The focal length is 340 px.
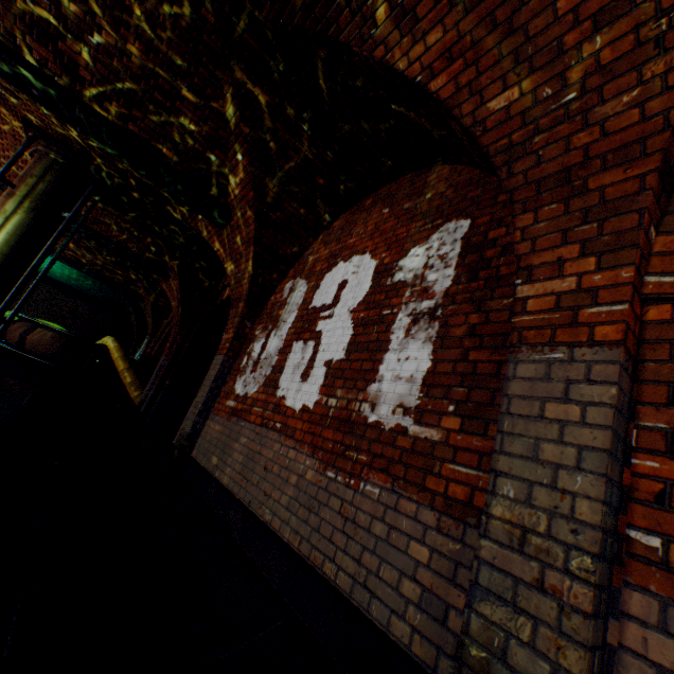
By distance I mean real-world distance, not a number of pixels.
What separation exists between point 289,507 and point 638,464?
7.80 ft

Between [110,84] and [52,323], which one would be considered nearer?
[110,84]

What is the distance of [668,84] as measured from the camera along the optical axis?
156 cm

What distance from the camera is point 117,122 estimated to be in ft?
15.2

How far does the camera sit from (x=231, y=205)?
5411mm

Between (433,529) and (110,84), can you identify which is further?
(110,84)

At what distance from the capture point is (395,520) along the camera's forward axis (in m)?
2.05

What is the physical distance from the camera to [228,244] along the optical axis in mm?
6070

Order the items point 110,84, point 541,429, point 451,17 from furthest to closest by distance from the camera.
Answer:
point 110,84 → point 451,17 → point 541,429

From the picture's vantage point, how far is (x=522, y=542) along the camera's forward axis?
1369mm

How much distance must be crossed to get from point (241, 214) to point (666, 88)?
4893 millimetres

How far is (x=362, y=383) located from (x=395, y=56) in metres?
2.59

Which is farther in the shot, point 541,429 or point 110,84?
point 110,84

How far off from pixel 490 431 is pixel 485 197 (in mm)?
1973

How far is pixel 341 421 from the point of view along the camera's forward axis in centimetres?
286

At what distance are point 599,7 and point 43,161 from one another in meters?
8.18

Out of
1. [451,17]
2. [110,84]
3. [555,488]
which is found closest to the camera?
[555,488]

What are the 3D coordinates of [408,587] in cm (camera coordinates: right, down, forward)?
(38, 134, 181)

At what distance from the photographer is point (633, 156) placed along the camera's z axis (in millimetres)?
1641

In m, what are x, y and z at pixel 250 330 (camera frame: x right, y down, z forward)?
(-1.44, -0.11, 5.65)

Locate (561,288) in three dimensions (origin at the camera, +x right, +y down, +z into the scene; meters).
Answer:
(1.13, -0.24, 1.71)

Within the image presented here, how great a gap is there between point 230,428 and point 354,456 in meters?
2.47

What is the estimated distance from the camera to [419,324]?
2706 millimetres
